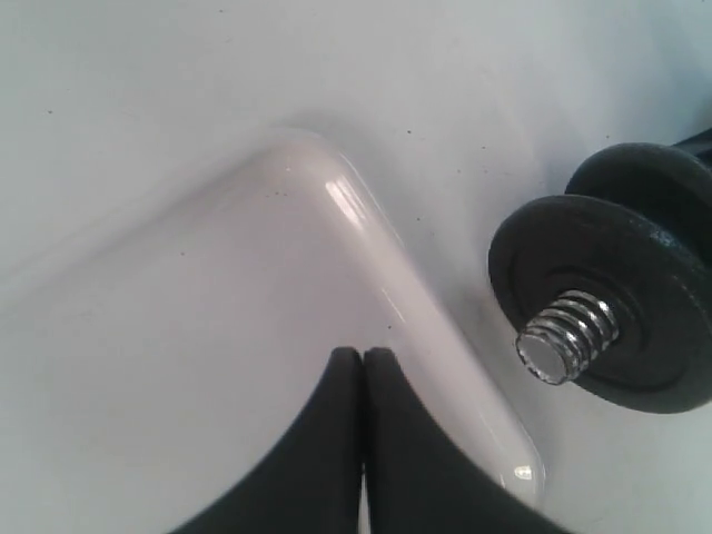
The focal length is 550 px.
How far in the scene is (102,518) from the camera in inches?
7.23

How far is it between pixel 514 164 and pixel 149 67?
17.1cm

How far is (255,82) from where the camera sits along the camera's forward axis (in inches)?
8.89

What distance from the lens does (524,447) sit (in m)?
0.247

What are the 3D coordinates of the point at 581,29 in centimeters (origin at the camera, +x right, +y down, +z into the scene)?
(12.1, -11.4, 29.5)

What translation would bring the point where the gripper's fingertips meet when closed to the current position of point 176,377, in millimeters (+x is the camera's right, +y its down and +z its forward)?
(-66, 17, 78)

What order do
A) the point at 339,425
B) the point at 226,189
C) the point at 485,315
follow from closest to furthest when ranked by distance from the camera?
the point at 339,425 < the point at 226,189 < the point at 485,315

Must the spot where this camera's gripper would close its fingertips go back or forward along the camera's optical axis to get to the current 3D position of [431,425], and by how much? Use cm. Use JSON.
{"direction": "back", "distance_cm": 3.5}

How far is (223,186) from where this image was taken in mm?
211

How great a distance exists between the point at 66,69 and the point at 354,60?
0.377 feet

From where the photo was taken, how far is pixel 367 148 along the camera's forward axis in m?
0.242

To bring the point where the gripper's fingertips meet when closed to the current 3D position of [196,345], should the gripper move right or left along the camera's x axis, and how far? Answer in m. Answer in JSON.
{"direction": "left", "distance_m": 0.060}

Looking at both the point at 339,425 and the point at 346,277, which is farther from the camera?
the point at 346,277

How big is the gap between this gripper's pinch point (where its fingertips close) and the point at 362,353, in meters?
0.109

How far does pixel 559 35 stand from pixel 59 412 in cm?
28.4

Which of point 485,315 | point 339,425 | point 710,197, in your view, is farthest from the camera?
point 485,315

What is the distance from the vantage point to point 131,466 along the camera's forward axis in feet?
0.620

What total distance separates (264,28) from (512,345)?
0.180m

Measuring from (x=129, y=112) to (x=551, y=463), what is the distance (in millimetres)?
237

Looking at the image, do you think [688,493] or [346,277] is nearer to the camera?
[346,277]

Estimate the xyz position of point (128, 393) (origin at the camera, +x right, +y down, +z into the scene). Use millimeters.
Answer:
(-78, 52, 191)

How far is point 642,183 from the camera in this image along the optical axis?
189 millimetres

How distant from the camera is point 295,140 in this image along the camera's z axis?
0.223m

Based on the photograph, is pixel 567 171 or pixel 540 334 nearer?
pixel 540 334

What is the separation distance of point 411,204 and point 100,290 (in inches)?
5.16

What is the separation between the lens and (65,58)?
0.655ft

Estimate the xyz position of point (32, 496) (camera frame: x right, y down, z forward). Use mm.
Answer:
(-103, 81, 177)
